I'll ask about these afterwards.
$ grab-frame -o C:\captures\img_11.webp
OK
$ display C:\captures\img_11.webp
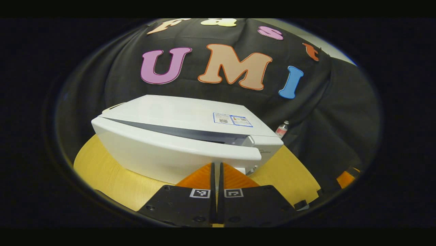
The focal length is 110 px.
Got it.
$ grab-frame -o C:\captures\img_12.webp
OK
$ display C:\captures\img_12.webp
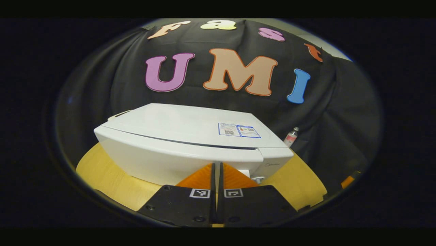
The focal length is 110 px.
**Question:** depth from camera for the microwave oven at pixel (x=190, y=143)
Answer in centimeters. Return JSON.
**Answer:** {"answer_cm": 15.5}

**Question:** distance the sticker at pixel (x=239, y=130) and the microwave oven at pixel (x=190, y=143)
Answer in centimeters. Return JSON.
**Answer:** {"answer_cm": 10.8}

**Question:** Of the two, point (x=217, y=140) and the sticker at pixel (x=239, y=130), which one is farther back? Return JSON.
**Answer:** {"answer": "sticker at pixel (x=239, y=130)"}

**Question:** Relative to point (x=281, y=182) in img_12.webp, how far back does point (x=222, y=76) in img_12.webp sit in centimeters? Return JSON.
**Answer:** {"answer_cm": 13.8}

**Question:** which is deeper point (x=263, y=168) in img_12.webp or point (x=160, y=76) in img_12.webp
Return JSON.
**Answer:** {"answer": "point (x=160, y=76) in img_12.webp"}

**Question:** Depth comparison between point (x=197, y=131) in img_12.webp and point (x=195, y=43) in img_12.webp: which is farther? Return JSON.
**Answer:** {"answer": "point (x=195, y=43) in img_12.webp"}

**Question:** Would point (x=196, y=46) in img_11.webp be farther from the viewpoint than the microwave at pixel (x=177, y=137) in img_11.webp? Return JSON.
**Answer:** {"answer": true}

